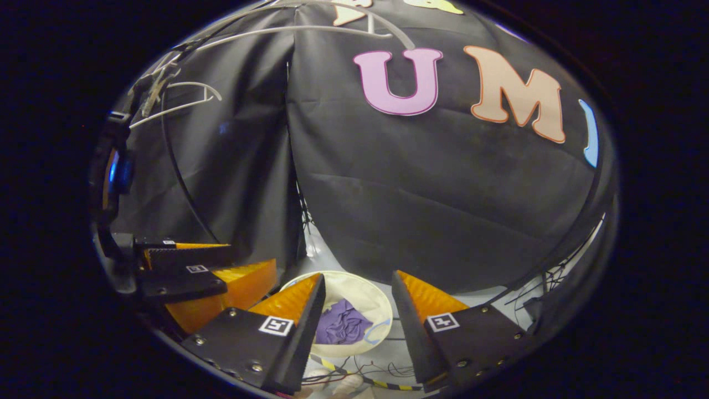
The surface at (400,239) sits 732 mm from the camera.
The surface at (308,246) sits 1215 mm from the camera.
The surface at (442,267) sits 705 mm from the camera.
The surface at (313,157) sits 719 mm from the camera.
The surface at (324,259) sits 1162 mm from the camera.
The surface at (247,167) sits 608 mm from the camera.
